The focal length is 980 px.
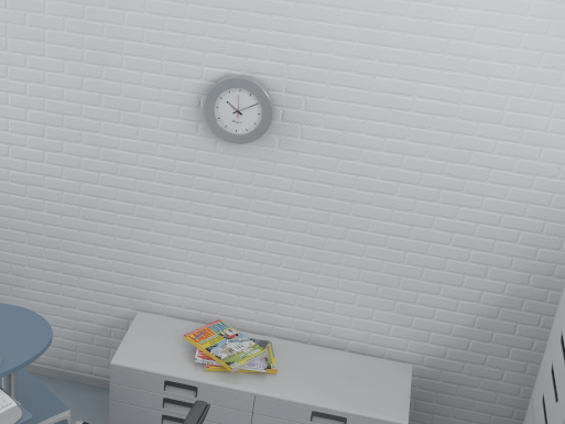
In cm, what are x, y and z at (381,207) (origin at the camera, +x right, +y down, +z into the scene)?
(40, -2, 403)

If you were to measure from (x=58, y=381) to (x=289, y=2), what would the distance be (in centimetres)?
214

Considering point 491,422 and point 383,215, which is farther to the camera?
point 491,422

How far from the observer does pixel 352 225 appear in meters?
4.08

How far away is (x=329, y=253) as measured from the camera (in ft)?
13.6

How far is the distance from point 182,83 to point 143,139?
12.1 inches

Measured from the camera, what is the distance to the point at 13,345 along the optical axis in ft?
11.7

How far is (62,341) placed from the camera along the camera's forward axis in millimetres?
4574

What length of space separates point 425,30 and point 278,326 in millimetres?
1452

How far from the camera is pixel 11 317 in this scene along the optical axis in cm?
371

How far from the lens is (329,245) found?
4.14 metres

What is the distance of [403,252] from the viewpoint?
410 cm

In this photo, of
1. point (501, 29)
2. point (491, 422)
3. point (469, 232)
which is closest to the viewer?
point (501, 29)

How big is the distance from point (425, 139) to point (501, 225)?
470 millimetres

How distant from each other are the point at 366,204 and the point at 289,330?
2.34 ft

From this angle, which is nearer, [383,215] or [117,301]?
[383,215]

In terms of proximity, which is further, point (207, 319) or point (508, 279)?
point (207, 319)

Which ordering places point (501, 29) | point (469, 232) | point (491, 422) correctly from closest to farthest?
point (501, 29), point (469, 232), point (491, 422)

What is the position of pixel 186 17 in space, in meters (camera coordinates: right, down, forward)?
(-0.37, -0.76, 3.81)

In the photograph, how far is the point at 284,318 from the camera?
4329 mm

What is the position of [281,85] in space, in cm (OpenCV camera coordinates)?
(-1, -50, 387)

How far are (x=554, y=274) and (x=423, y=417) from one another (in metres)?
0.90

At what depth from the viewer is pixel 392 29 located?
3.72 m
